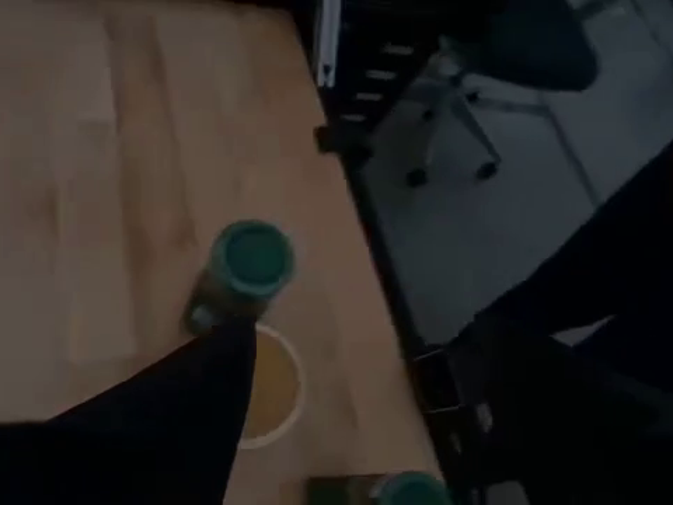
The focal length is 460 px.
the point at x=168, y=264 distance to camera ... 0.335 m
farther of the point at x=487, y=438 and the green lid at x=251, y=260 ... the point at x=487, y=438
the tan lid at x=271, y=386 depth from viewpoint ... 0.214 m
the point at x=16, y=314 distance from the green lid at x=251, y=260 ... 0.165 m
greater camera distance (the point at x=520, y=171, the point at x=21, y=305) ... the point at x=520, y=171
